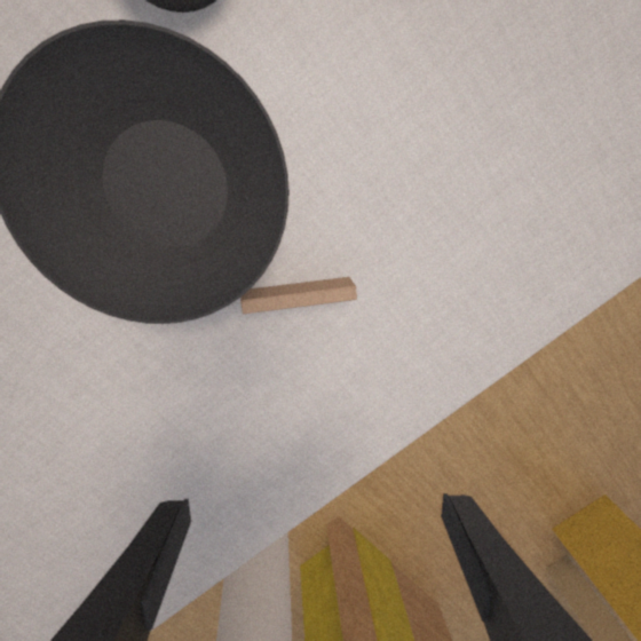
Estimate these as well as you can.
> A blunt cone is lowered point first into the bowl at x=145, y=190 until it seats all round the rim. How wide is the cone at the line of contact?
11.5 centimeters
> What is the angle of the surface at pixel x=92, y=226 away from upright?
44°
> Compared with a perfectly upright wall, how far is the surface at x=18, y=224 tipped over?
27°
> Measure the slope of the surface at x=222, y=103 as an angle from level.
50°
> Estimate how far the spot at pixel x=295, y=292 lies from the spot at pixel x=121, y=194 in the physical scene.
9.7 centimeters
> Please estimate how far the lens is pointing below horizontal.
69°
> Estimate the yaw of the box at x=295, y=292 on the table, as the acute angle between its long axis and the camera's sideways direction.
6°
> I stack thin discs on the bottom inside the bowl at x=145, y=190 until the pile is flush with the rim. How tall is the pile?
3.4 centimeters
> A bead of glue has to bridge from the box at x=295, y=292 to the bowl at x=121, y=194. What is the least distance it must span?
1.5 centimeters
